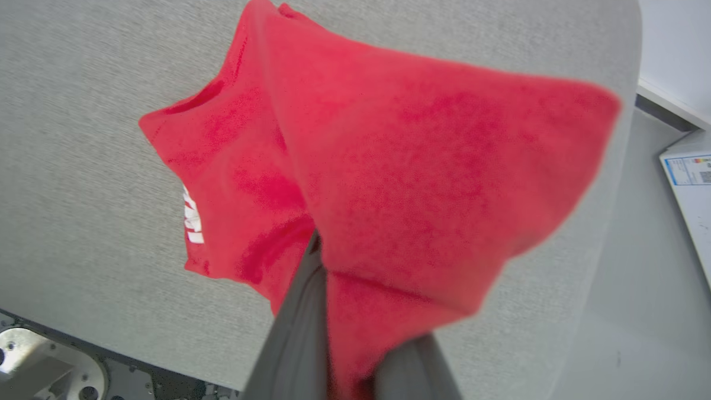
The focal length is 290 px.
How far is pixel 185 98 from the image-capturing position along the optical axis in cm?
20.0

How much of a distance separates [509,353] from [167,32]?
39.0 centimetres

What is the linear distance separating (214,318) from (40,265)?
0.447ft

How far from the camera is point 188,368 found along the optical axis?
220mm

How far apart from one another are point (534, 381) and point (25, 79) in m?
0.492

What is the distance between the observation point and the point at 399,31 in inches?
8.94

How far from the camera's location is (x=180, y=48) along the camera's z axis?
199mm

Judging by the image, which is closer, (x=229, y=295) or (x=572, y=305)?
(x=229, y=295)

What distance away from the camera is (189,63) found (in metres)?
0.200

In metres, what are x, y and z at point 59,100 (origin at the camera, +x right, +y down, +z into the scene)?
(-0.213, -0.071, 0.189)

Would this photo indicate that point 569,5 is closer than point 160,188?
No

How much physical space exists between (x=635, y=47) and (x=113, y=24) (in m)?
0.471

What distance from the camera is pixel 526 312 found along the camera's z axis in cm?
26.9

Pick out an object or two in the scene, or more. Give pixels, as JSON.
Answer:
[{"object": "garment", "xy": [417, 160]}, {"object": "white labelled box", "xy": [698, 184]}]

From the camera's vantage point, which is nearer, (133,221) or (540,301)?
(133,221)

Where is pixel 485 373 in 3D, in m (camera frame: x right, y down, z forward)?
(0.119, 0.158, 0.267)

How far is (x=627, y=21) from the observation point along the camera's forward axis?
283 mm

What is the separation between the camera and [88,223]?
7.82 inches
